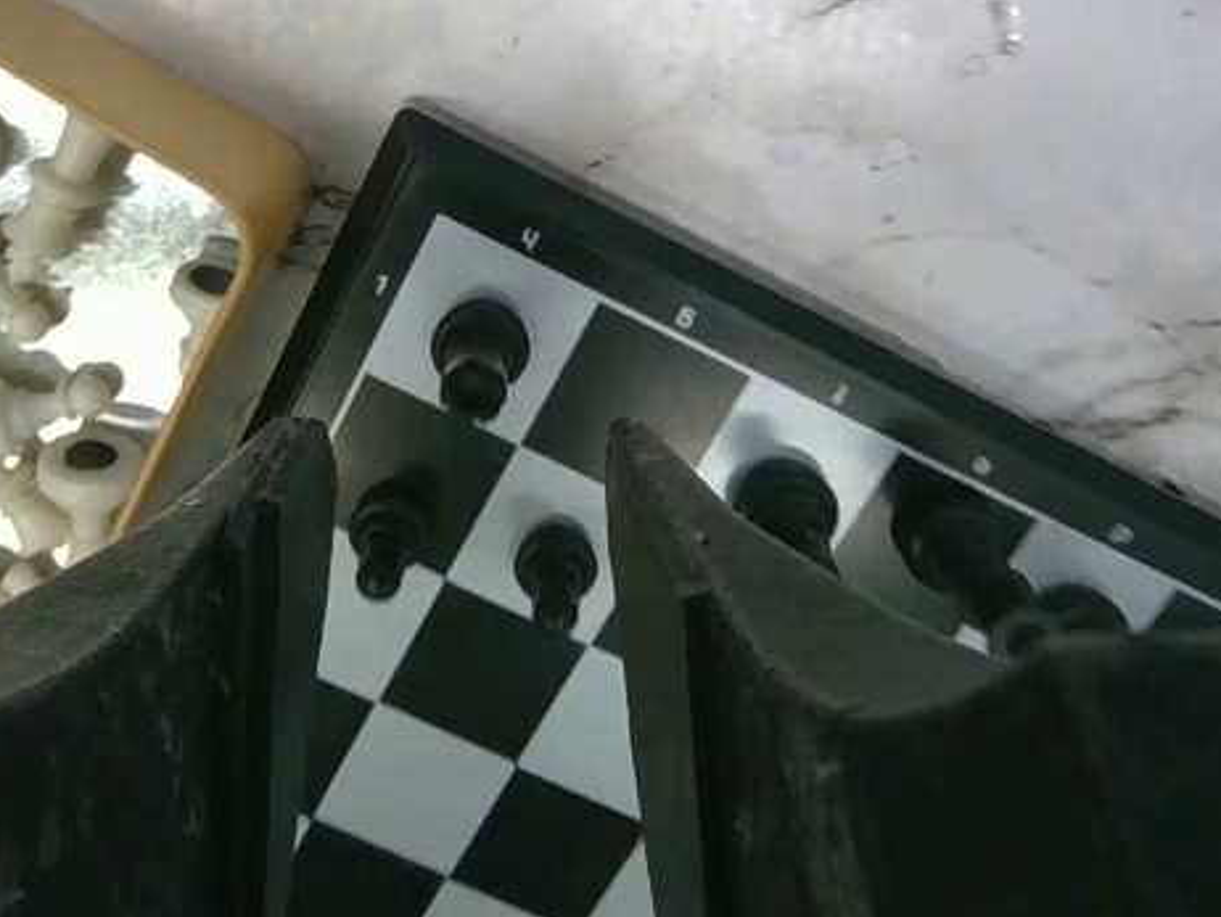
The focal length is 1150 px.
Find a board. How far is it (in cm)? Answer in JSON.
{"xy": [471, 794], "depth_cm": 23.7}
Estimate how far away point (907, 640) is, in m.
0.078
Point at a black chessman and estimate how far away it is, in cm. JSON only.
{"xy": [558, 566], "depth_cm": 21.3}
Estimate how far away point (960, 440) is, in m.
0.213
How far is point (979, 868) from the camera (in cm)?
4.4
